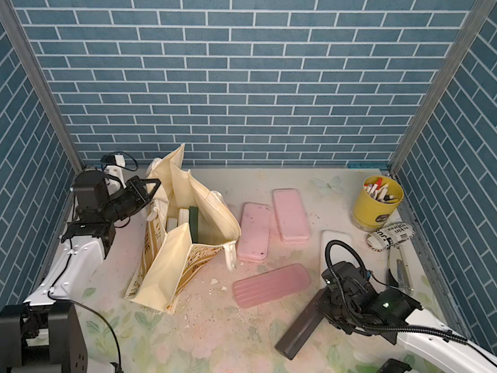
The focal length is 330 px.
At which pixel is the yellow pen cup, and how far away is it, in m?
(379, 197), 1.015 m
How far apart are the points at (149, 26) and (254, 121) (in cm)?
43.0
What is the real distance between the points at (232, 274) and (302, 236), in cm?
24.5
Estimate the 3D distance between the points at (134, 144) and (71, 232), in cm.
62.3
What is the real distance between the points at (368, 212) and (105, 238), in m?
0.73
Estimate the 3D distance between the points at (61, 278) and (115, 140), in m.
0.77
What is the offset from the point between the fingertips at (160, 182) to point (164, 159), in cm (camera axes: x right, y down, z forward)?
1.1, -5.8, 0.1
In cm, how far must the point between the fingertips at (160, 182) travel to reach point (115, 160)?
12.2
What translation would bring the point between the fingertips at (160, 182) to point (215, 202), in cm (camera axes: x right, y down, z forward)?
14.1, 5.1, -2.7
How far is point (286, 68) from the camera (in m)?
0.97
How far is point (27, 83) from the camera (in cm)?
95.4
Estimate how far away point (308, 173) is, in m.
1.24
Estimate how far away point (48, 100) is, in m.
1.02
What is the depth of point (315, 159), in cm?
125.5
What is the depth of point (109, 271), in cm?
96.1
